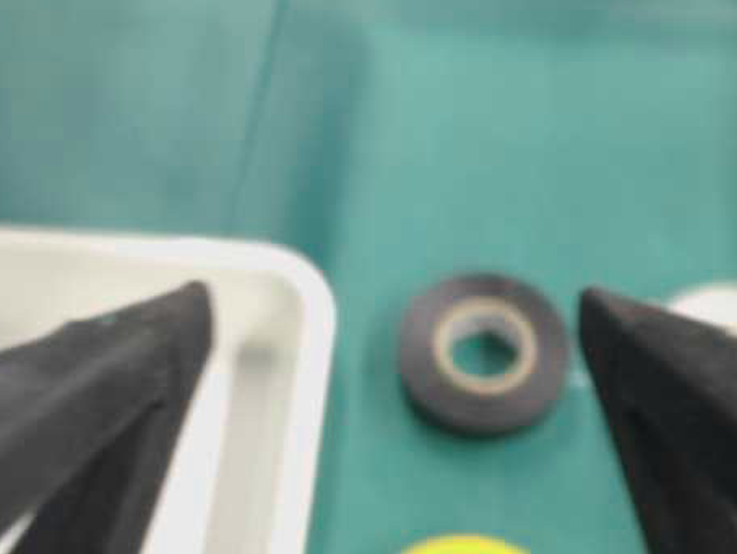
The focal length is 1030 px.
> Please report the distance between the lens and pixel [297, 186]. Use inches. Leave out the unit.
18.3
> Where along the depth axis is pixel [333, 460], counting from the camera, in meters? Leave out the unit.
0.393
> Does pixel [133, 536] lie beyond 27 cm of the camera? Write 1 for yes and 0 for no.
0
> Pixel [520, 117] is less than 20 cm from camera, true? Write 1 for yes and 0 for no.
0
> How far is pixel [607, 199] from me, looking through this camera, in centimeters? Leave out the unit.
45.3
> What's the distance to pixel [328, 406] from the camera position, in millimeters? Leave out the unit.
404
